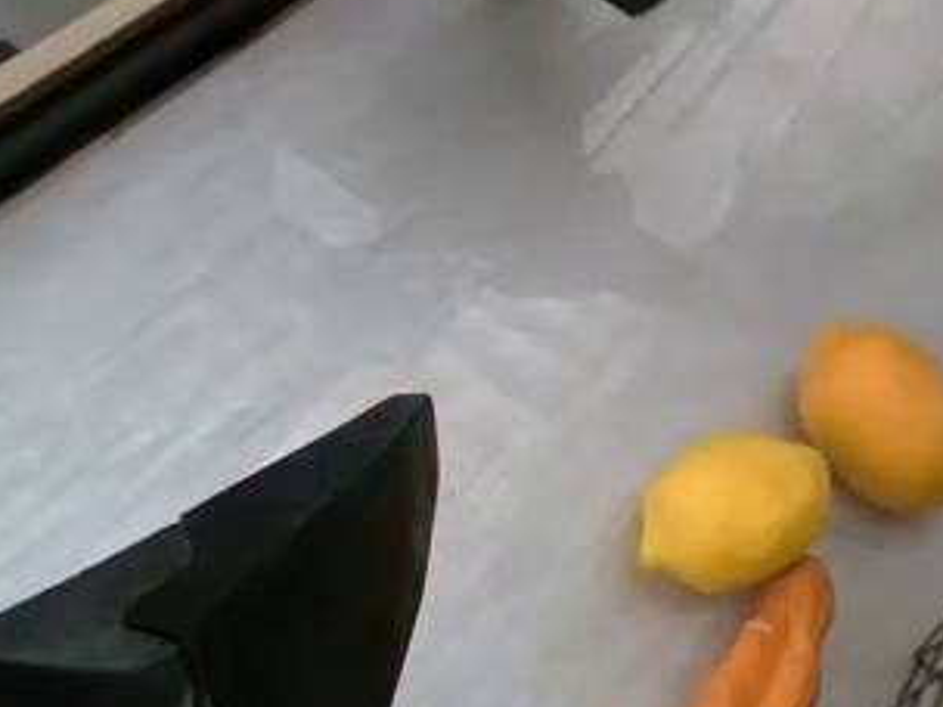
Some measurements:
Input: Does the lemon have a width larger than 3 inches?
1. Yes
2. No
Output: 2
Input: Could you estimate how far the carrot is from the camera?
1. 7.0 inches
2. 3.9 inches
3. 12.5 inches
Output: 3
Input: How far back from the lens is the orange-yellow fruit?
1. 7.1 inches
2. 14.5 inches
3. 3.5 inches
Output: 2
